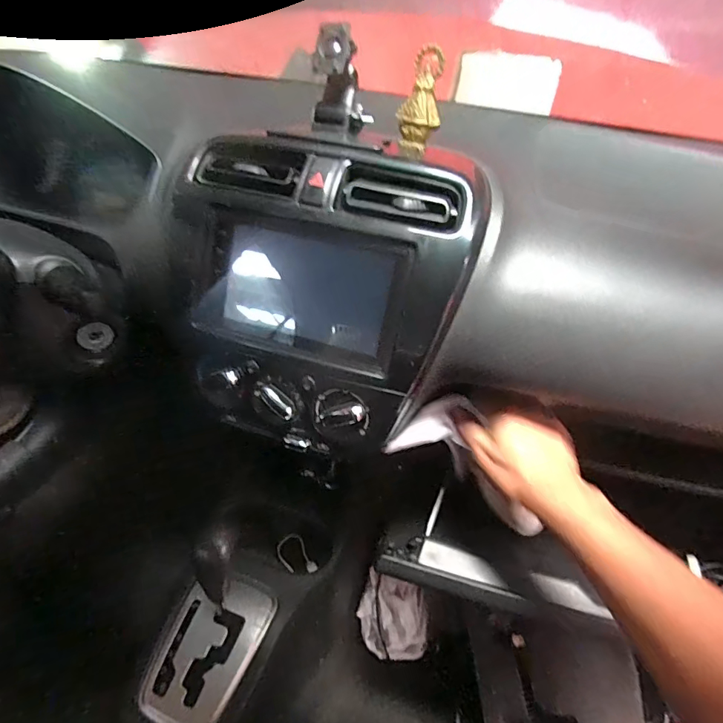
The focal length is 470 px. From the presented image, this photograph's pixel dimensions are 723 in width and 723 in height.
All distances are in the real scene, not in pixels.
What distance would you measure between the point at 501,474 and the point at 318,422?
17.6cm

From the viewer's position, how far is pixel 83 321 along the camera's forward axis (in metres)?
0.52

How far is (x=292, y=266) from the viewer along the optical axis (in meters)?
0.42

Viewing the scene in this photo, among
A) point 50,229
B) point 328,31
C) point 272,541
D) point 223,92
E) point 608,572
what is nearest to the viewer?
point 608,572

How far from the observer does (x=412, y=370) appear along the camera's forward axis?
409 millimetres

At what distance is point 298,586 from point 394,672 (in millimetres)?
276

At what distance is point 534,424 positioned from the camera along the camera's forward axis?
0.44 m

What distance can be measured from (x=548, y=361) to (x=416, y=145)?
8.96 inches

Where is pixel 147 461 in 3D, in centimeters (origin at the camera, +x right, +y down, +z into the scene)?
(-27.3, 12.7, 59.3)

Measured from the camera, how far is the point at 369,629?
798 millimetres

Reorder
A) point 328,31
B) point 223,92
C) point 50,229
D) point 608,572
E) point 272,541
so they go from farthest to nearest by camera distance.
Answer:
1. point 223,92
2. point 272,541
3. point 50,229
4. point 328,31
5. point 608,572

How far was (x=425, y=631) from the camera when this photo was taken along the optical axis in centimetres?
80.4

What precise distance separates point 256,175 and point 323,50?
12.0 cm

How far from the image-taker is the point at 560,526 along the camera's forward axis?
15.19 inches

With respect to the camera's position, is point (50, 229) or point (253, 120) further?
point (253, 120)

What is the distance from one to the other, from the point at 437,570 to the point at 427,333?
0.887 ft

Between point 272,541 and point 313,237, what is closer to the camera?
point 313,237

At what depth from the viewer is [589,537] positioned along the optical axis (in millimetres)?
368

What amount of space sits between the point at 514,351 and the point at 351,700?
66.1cm

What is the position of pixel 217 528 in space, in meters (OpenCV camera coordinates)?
(-0.192, 0.222, 0.620)

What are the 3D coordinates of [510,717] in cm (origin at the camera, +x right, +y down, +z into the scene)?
(22.6, 54.1, 70.8)

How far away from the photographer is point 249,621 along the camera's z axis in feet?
1.77

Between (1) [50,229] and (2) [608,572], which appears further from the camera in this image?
(1) [50,229]
